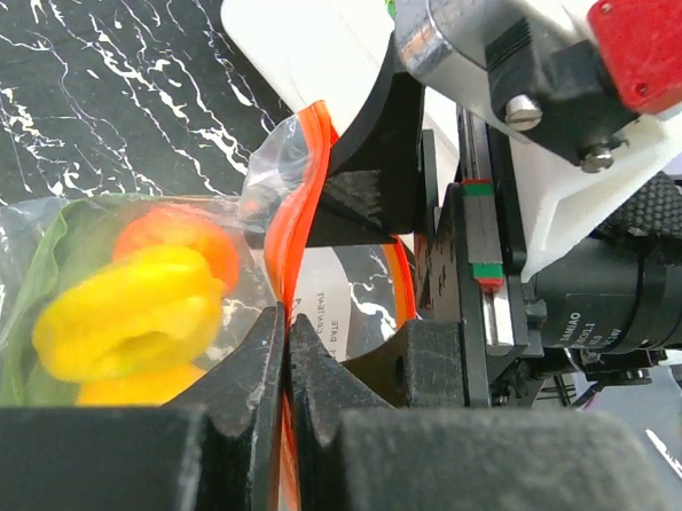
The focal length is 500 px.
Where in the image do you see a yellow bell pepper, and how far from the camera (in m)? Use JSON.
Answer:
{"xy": [125, 312], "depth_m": 0.239}

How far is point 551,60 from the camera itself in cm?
8.9

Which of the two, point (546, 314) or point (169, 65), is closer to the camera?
point (546, 314)

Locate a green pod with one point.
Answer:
(33, 312)

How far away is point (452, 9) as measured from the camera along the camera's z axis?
0.301ft

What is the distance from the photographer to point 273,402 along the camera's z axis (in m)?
0.087

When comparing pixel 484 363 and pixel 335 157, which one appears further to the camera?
pixel 335 157

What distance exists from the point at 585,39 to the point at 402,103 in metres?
0.077

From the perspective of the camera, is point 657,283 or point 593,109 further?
point 657,283

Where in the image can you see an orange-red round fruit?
(177, 227)

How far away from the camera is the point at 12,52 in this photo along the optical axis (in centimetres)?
35.1

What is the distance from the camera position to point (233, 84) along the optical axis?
462 mm

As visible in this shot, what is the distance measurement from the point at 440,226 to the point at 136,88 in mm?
345

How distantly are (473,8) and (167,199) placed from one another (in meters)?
0.336

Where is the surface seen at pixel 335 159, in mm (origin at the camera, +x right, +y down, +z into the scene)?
(-3, -36, 188)

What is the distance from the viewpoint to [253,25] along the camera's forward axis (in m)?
0.435

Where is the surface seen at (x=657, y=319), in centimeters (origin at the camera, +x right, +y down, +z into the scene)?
(9.1, 1.9, 15.2)

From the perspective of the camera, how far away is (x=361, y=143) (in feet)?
0.575

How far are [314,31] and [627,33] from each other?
1.149 ft

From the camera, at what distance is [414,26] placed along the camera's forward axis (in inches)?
3.82
